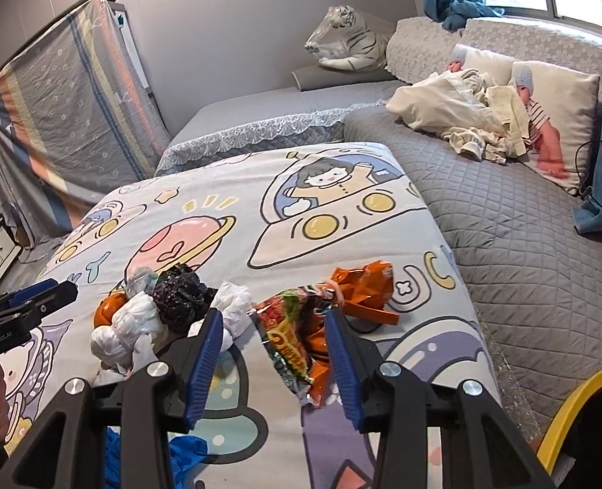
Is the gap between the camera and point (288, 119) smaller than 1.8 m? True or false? true
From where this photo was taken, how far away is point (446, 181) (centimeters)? around 63.1 cm
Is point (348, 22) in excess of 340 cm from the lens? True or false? false
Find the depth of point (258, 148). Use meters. around 1.325 m
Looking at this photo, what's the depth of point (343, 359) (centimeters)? around 9.0 cm
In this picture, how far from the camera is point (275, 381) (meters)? around 0.218 m
